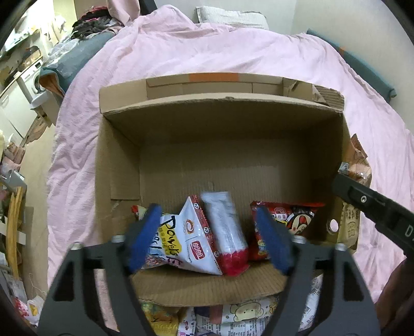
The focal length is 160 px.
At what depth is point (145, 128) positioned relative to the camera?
0.545ft

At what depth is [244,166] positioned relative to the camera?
22.2cm

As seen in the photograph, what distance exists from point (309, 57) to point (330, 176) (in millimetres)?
781

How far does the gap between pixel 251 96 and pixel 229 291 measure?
184 mm

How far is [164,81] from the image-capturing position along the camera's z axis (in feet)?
0.88

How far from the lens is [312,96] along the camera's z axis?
19.7 cm

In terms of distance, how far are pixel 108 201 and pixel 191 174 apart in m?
0.12

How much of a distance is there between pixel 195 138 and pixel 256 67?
41.6 centimetres

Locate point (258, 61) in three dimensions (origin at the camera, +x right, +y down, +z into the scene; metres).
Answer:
(0.183, -0.382, 0.466)

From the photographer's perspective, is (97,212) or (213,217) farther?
(213,217)

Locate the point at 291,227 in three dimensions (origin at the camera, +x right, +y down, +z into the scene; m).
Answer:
(0.094, 0.069, 0.151)

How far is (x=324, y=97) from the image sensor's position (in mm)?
171

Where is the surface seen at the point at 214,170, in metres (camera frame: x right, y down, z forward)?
(0.010, 0.005, 0.219)

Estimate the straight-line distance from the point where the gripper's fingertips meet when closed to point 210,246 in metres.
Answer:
0.07

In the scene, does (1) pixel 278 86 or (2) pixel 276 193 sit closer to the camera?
(2) pixel 276 193

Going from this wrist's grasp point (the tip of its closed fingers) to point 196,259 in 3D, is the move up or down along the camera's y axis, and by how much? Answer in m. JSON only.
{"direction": "down", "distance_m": 0.063}

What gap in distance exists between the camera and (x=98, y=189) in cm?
11.4

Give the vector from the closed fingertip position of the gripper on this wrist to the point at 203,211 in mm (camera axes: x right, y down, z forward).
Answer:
(-6, 23, 65)

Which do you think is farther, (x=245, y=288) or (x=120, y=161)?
(x=120, y=161)

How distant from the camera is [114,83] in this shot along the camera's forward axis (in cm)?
33.6

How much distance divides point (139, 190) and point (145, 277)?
11.7cm

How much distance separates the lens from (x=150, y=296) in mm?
105

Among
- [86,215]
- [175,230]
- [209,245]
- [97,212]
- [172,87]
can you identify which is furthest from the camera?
[172,87]

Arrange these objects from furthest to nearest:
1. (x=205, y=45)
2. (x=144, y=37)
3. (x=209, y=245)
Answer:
(x=205, y=45), (x=144, y=37), (x=209, y=245)

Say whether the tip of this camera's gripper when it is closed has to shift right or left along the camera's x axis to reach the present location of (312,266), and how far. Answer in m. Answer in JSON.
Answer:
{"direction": "right", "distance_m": 0.048}

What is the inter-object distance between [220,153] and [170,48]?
585 mm

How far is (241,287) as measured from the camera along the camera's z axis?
12.0cm
